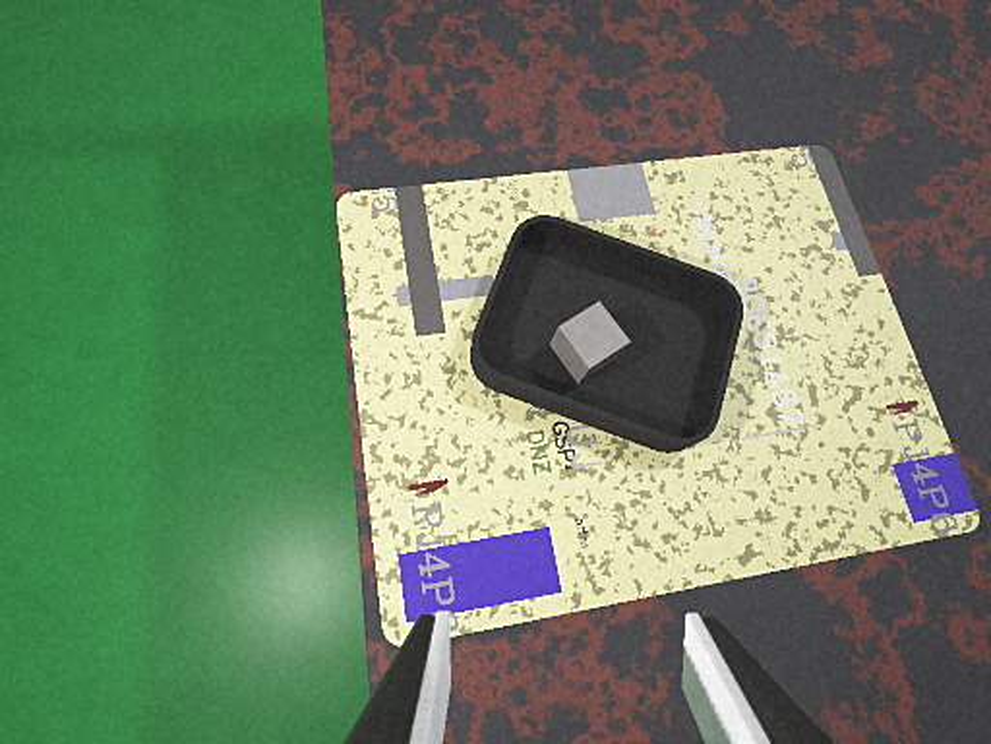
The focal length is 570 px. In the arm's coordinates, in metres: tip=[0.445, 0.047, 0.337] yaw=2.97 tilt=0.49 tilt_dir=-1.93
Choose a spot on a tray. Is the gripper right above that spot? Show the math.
Tray: pixel (649, 307)
Spot straight below the gripper: (478, 578)
Error right in the picture ≈ 0.133 m
Error up in the picture ≈ 0.206 m
Picture right, in the arm's axes = (cos(yaw), sin(yaw)) = (cos(2.97), sin(2.97)) = (-0.985, 0.171)
Picture up, in the arm's axes = (-sin(yaw), cos(yaw)) = (-0.171, -0.985)
Move = error right * picture right + error up * picture up = 0.133 * (-0.985, 0.171) + 0.206 * (-0.171, -0.985) = (-0.166, -0.180) m
Goal = tip + move = (0.445, 0.047) + (-0.166, -0.180) = (0.279, -0.133) m
Length of the move = sqrt((-0.166)^2 + (-0.180)^2) = 0.245 m
Lined up (within 0.02 m)? 0.245 >= 0.02, so no
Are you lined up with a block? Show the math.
Block: pixel (589, 341)
Spot straight below the gripper: (478, 578)
Error right in the picture ≈ 0.074 m
Error up in the picture ≈ 0.160 m
Picture right, in the arm's axes = (cos(yaw), sin(yaw)) = (cos(2.97), sin(2.97)) = (-0.985, 0.171)
Picture up, in the arm's axes = (-sin(yaw), cos(yaw)) = (-0.171, -0.985)
Move = error right * picture right + error up * picture up = 0.074 * (-0.985, 0.171) + 0.160 * (-0.171, -0.985) = (-0.100, -0.145) m
Goal = tip + move = (0.445, 0.047) + (-0.100, -0.145) = (0.345, -0.098) m
Length of the move = sqrt((-0.100)^2 + (-0.145)^2) = 0.176 m
Lined up (within 0.02 m)? 0.176 >= 0.02, so no
